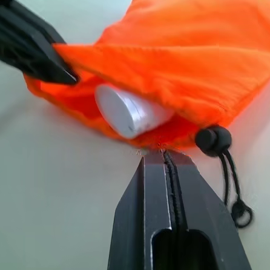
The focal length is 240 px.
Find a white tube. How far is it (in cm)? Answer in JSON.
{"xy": [126, 112], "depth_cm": 13.1}
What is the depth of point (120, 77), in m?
0.129
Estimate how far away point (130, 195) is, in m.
0.068
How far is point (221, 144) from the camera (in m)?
0.112
